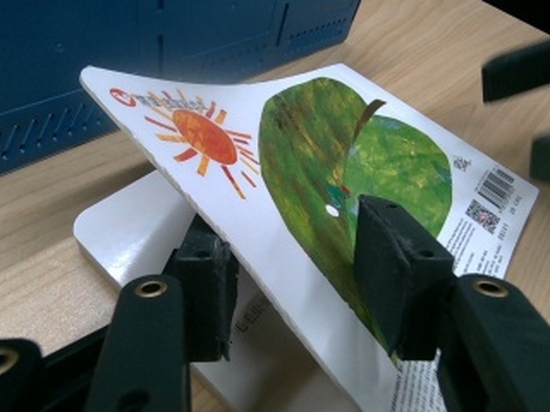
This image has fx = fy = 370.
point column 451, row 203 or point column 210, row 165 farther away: Point column 451, row 203.
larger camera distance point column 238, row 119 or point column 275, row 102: Point column 275, row 102.
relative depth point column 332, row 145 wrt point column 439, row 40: -16.9 centimetres.
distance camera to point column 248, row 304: 11.2 centimetres.
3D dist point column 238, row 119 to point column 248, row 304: 6.0 centimetres.
